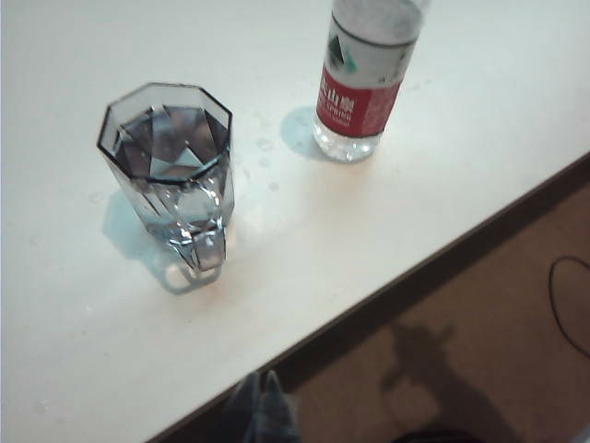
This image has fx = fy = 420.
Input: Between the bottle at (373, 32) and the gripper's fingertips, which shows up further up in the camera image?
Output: the bottle at (373, 32)
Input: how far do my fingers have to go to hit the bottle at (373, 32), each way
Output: right: 5.5 cm, up: 5.4 cm, forward: 24.6 cm
